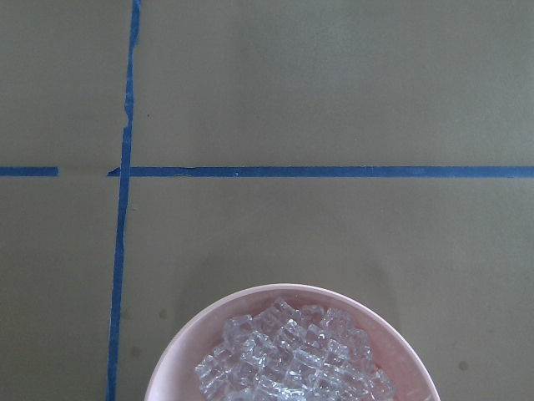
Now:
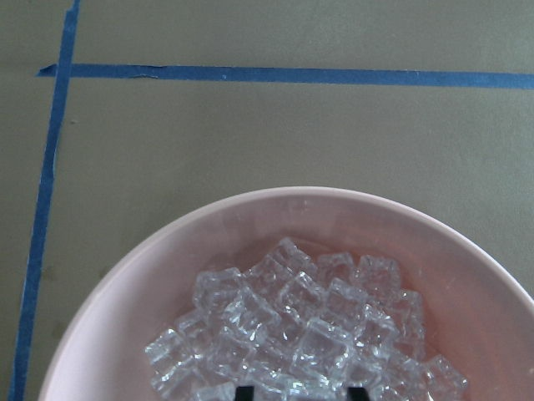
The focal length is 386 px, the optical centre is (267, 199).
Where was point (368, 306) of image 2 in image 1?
[332, 340]
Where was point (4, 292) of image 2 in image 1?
[97, 328]
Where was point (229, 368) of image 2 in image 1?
[247, 379]
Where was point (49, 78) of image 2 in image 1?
[115, 177]
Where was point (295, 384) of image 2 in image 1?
[285, 391]
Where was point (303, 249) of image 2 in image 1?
[291, 304]
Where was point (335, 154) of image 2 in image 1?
[315, 228]
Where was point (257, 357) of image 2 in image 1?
[264, 373]
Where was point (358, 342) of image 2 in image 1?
[325, 363]
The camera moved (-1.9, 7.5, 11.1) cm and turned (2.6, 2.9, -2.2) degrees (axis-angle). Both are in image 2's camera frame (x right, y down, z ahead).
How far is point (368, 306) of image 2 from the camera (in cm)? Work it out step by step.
Match in image 1: (332, 340)
Lens distortion: small
Corrected for the turn = (332, 340) rotated by (-2.6, -2.9, 2.2) degrees = (307, 361)
Shift in x = 307 - 368 = -61 px
Pixels from centre = 307 - 267 = 40 px
Depth = (focal length × move right - pixels from centre × move ahead) / shift = (386 × (-1.9) - 40 × 11.1) / (-61) = (-733.4 - 444) / (-61) = -1177.4 / (-61) = 19.3 cm
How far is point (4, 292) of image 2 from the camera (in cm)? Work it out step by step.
Match in image 1: (97, 328)
Lens distortion: small
Corrected for the turn = (97, 328) rotated by (-2.6, -2.9, 2.2) degrees = (65, 344)
Shift in x = 65 - 4 = 61 px
Pixels from centre = 65 - 267 = -202 px
Depth = (focal length × move right - pixels from centre × move ahead) / shift = (386 × (-1.9) - (-202) × 11.1) / 61 = (-733.4 - (-2242.2)) / 61 = 1508.8 / 61 = 24.7 cm
